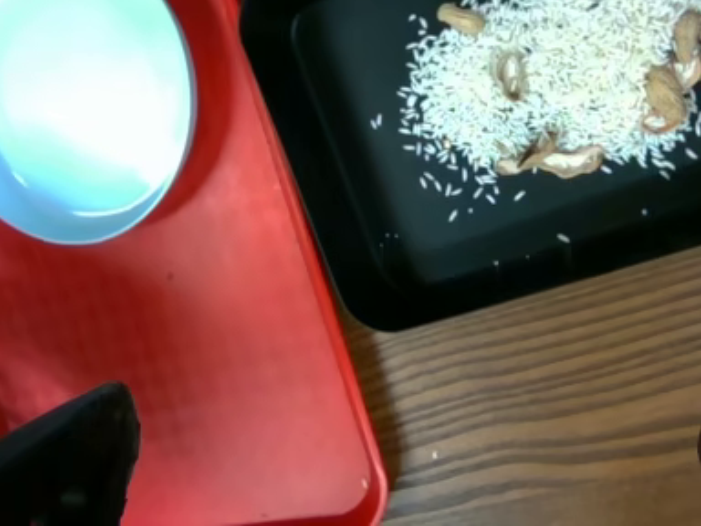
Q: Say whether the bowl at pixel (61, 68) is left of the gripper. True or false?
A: True.
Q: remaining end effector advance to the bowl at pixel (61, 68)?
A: I'd say 11.2 inches.
